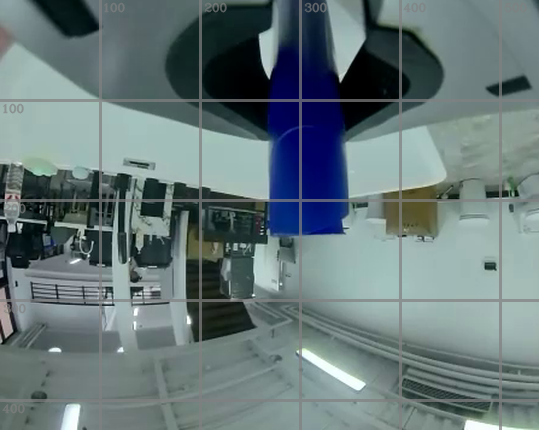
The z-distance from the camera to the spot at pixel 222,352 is 2.76 m.
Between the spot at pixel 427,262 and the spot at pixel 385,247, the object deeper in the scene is the spot at pixel 385,247.
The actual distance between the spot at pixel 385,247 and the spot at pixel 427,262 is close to 0.76 m.
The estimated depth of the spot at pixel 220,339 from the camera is 2.85 m.
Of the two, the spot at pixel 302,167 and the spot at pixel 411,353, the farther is the spot at pixel 411,353.
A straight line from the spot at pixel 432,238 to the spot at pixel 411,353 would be 1.94 m long.
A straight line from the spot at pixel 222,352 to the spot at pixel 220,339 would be 0.25 m long.
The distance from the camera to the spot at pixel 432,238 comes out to 2.01 m.
